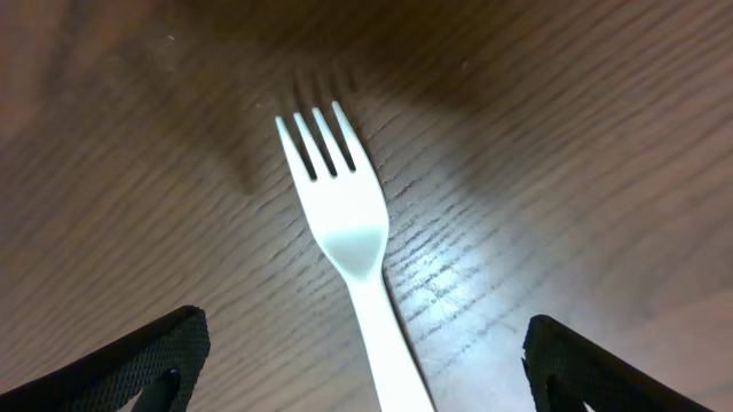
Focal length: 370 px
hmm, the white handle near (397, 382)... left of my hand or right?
right

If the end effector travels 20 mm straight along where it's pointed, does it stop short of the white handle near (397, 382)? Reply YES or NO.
YES.

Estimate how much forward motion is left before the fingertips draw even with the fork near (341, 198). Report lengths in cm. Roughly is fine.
4

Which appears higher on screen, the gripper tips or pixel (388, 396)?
The gripper tips.

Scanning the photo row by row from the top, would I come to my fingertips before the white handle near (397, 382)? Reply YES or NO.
YES.

